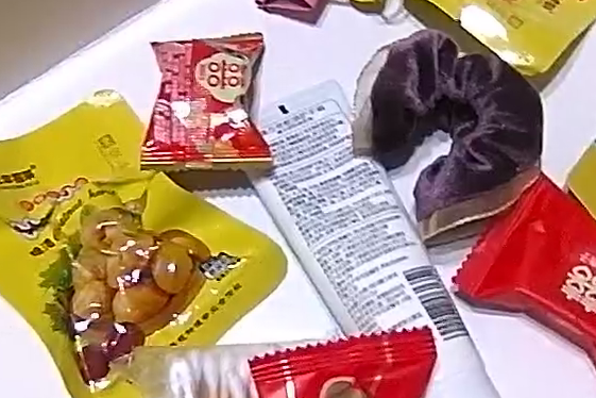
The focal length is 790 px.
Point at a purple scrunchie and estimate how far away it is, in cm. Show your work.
Location: (421, 88)
Opposite edges: (389, 45), (511, 204)
Apparent size = √((511 − 389)² + (204 − 45)²) = 200 px
Actual size ≈ 6.1 cm
Distance = focal length × actual size / apparent size = 790 × 6.1 / 200 = 24.1 cm
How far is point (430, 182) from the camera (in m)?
0.230
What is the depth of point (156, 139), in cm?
25.1
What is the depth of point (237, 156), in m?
0.249
